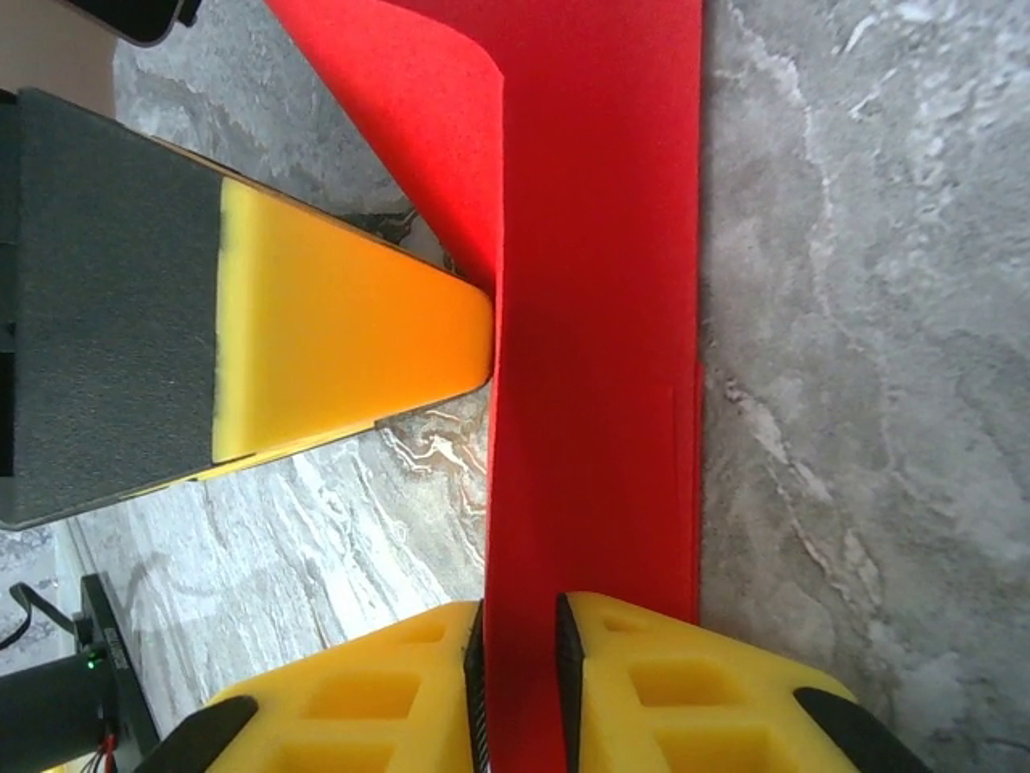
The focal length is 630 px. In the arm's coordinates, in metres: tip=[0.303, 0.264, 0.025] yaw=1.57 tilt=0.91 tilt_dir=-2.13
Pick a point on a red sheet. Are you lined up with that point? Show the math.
Red sheet: at (535, 121)
Where the gripper would land if lowered straight down: (524, 625)
Error right in the image ≈ 0.011 m
Error up in the image ≈ 0.069 m
Image right, in the arm's axes = (cos(yaw), sin(yaw)) = (cos(1.57), sin(1.57)) = (0.001, 1.000)
Image up, in the arm's axes = (-sin(yaw), cos(yaw)) = (-1.000, 0.001)
Move = error right · image right + error up · image up = 0.011 · (0.001, 1.000) + 0.069 · (-1.000, 0.001) = (-0.069, 0.011) m
Target = tip + move = (0.303, 0.264) + (-0.069, 0.011) = (0.234, 0.275) m
Length of the move = √((-0.069)² + 0.011²) = 0.070 m
Lined up (within 0.02 m)? 0.070 ≥ 0.02, so no
